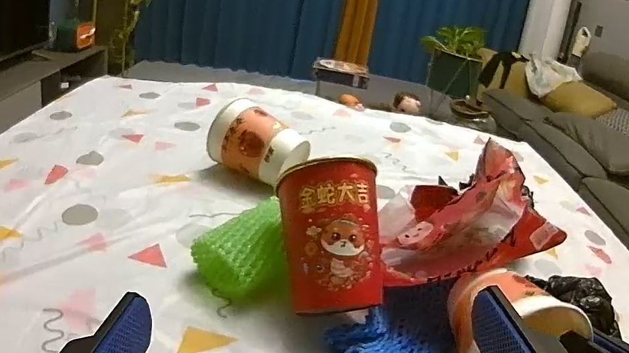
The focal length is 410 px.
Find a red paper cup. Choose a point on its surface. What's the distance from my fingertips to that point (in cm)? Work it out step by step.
Where the fingertips would meet: at (311, 291), depth ~ 13.1 cm
Red paper cup: at (325, 196), depth ~ 22.6 cm
Ahead = object depth - fingertip depth = 22.6 - 13.1 = 9.5 cm
Right of the fingertips ~ 0.8 cm
Down from the fingertips ~ -2.8 cm
Distance = sqrt(ahead**2 + right**2 + down**2) = sqrt(9.5**2 + 0.8**2 + (-2.8)**2) = 9.9 cm
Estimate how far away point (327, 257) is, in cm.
21.8
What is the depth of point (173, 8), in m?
2.989
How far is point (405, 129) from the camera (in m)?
0.598
